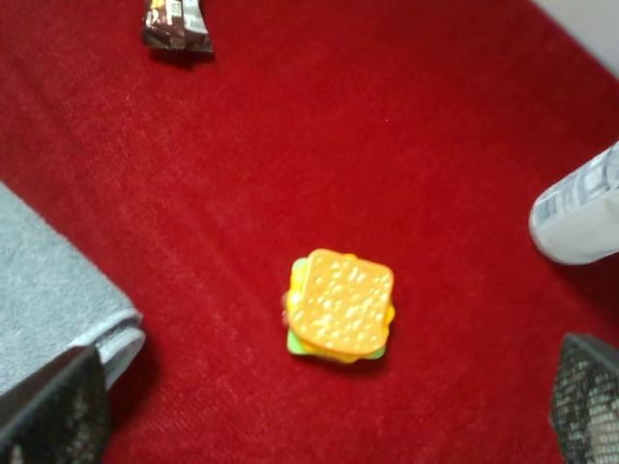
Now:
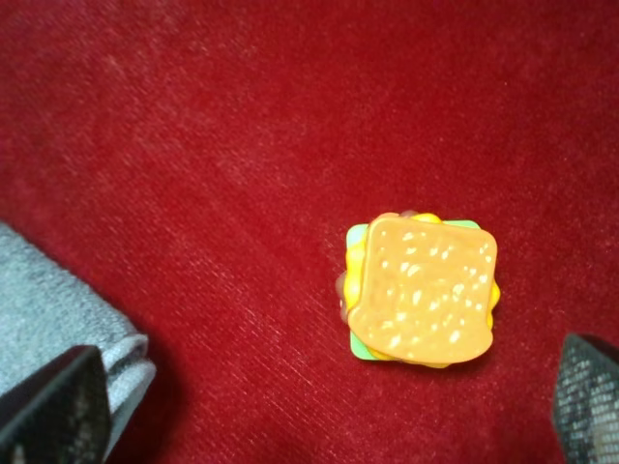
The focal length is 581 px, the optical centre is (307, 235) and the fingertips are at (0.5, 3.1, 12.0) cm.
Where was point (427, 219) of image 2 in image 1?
[349, 257]
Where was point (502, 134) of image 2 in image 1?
[404, 215]
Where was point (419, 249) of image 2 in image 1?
[342, 274]
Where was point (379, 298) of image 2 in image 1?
[312, 303]
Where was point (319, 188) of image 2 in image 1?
[277, 235]
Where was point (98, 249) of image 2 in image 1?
[110, 258]
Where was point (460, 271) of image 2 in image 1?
[368, 291]
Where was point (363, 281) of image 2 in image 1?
[301, 291]
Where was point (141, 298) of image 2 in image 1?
[136, 296]
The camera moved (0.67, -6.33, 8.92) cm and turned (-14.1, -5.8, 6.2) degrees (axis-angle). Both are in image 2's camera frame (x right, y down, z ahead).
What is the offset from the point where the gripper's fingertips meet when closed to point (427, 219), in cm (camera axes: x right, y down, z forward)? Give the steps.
Match in image 1: (349, 257)
Lens distortion: small
Corrected for the turn = (349, 257) rotated by (14.1, 5.8, -6.2) degrees = (405, 104)
Parallax in y = 104 - 219 = -115 px
Pixels from centre = 104 - 235 = -131 px
Depth = (focal length · move down - pixels from centre · move ahead) / parallax = (581 · (-6.33) - (-131) · 8.92) / (-115) = (-3677.73 - (-1168.52)) / (-115) = -2509.21 / (-115) = 21.8 cm
Right of the camera = (x - centre x) · depth / focal length = (427 - 307) · 21.8 / 581 = 4.5 cm
Down from the camera = (y - centre y) · depth / focal length = (219 - 235) · 21.8 / 581 = -0.6 cm
From the fingertips = (right, down, depth) - fingertips = (4.5, -0.6, 21.8) - (0.5, 3.1, 12.0) = (4.0, -3.7, 9.8) cm
Between the fingers? no
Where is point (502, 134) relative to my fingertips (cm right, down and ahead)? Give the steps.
Match in image 1: (404, 215)
Lens distortion: small
Corrected for the turn = (404, 215) rotated by (14.1, 5.8, -6.2) degrees = (460, 51)
Parallax in y = 51 - 134 = -83 px
Pixels from centre = 51 - 235 = -184 px
Depth = (focal length · move down - pixels from centre · move ahead) / parallax = (581 · (-6.33) - (-184) · 8.92) / (-83) = (-3677.73 - (-1641.28)) / (-83) = -2036.45 / (-83) = 24.5 cm
Right of the camera = (x - centre x) · depth / focal length = (502 - 307) · 24.5 / 581 = 8.2 cm
Down from the camera = (y - centre y) · depth / focal length = (134 - 235) · 24.5 / 581 = -4.3 cm
From the fingertips = (right, down, depth) - fingertips = (8.2, -4.3, 24.5) - (0.5, 3.1, 12.0) = (7.7, -7.4, 12.5) cm
Between the fingers? no
